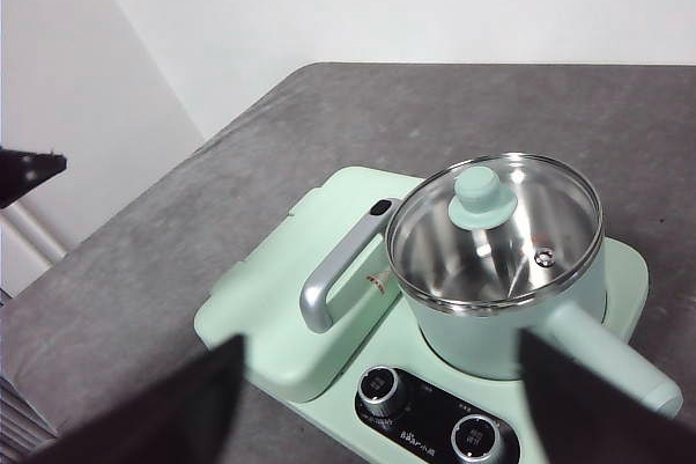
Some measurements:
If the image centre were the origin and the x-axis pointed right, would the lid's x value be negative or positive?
positive
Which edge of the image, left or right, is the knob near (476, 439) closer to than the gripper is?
right
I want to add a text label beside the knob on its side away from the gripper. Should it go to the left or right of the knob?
right
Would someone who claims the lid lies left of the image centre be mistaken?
yes
